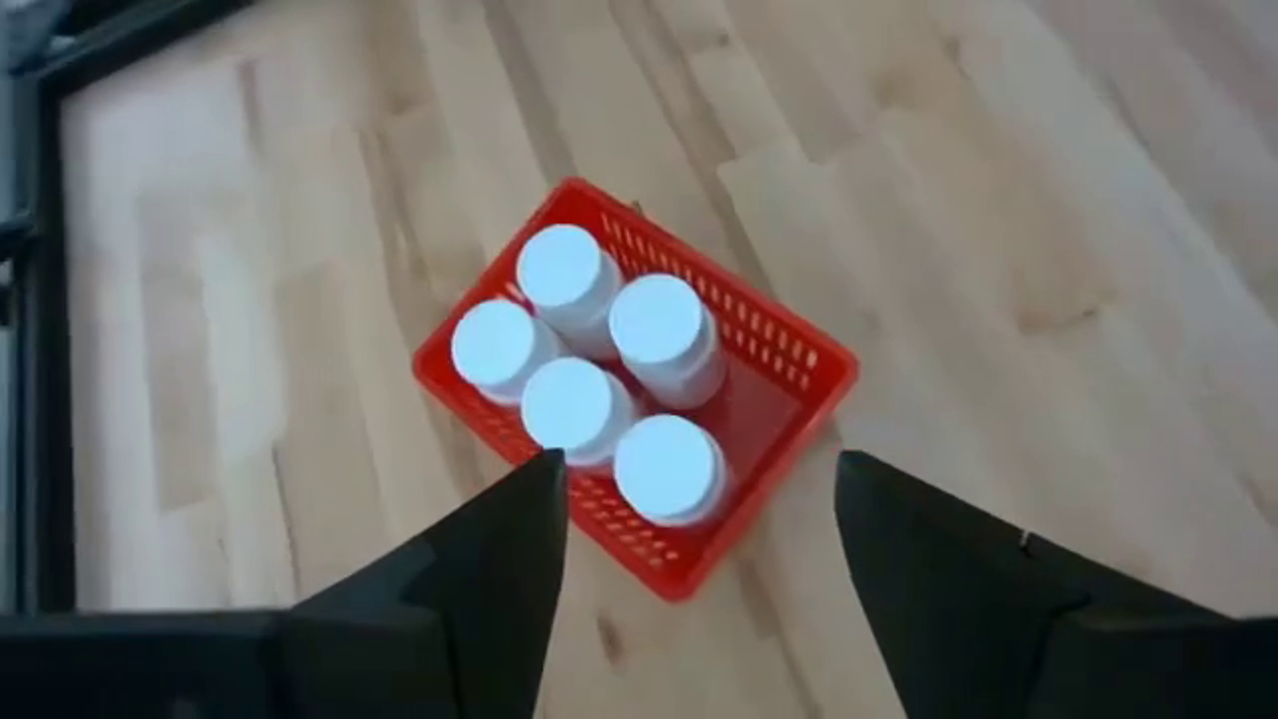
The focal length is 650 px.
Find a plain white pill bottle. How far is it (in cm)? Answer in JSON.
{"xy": [566, 270], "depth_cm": 25.5}
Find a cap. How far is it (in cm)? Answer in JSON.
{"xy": [580, 406], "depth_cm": 23.7}
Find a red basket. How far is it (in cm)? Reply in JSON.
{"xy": [791, 370], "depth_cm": 27.5}
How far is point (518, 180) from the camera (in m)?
0.362
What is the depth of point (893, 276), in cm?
30.1
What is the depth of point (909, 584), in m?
0.082
